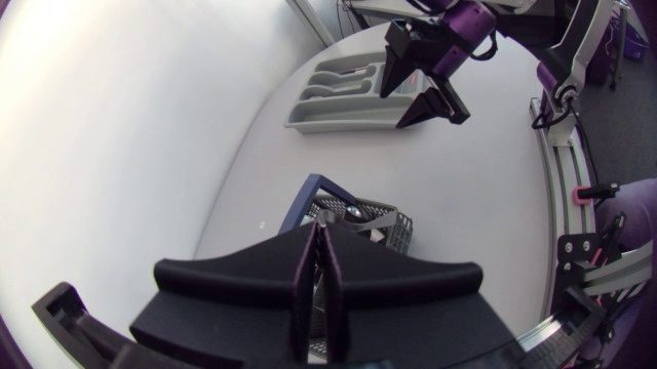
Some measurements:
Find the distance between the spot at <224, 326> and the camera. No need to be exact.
About 3 cm.
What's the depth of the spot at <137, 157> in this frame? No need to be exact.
Approximately 52 cm.
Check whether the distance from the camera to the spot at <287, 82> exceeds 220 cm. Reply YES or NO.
NO
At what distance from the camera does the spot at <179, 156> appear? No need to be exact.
It's about 64 cm away.
